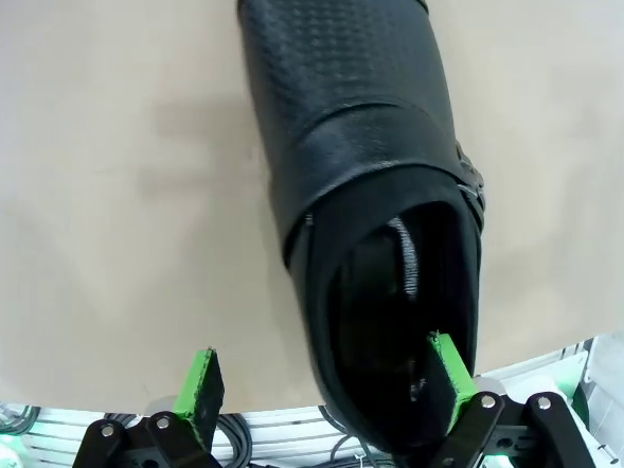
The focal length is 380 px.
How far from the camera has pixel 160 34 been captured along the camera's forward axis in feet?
0.520

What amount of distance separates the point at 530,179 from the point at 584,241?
0.076 m

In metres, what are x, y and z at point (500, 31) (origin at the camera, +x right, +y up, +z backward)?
(0.107, 0.115, -0.177)

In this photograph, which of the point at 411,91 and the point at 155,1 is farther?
the point at 155,1

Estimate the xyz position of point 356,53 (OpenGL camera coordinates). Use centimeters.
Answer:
(1.6, 6.3, -12.4)

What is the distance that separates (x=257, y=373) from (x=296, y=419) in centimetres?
24.0

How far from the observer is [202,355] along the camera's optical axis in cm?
12.3

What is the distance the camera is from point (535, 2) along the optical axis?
0.173 metres

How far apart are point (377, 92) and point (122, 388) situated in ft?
0.740

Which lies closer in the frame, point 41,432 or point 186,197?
point 186,197

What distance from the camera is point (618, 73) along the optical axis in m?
0.191

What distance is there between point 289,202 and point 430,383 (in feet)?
0.263

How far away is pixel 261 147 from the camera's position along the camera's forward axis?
182 mm

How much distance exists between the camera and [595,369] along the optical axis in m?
0.452

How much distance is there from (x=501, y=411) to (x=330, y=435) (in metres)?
0.400

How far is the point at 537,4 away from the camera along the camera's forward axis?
0.173 meters

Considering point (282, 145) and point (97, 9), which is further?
point (97, 9)

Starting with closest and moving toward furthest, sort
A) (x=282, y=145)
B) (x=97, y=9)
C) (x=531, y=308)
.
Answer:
(x=282, y=145), (x=97, y=9), (x=531, y=308)

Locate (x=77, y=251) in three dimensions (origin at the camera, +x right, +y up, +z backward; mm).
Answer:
(-129, -10, -183)

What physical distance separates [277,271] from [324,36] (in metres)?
0.121

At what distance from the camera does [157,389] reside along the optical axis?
0.215 meters

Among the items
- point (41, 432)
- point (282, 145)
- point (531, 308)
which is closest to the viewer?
point (282, 145)

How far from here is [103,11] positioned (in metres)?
0.149
